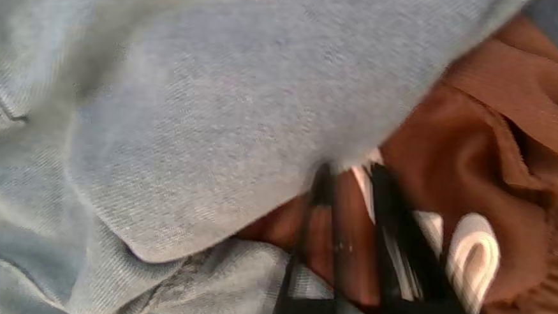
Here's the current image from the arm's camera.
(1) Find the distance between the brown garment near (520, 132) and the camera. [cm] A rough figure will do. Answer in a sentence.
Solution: The distance between the lens and the brown garment near (520, 132) is 12 cm.
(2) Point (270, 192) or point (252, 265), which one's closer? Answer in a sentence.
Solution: Between point (270, 192) and point (252, 265), the nearer to the camera turns out to be point (270, 192).
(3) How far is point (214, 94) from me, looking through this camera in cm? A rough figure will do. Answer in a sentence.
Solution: Along the camera's viewing axis, point (214, 94) is 14 cm out.
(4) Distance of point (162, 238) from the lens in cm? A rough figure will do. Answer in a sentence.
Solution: Seen from the camera, point (162, 238) lies at a depth of 13 cm.
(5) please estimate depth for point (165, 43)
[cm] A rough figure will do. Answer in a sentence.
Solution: Along the camera's viewing axis, point (165, 43) is 14 cm out.
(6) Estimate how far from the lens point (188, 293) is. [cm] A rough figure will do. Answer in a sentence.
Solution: Point (188, 293) sits 16 cm from the camera.
